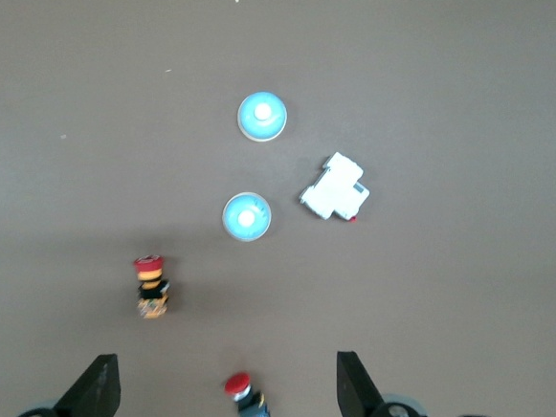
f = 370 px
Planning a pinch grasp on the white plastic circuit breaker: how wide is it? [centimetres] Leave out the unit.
6.3

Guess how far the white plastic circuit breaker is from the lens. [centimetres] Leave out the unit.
46.6

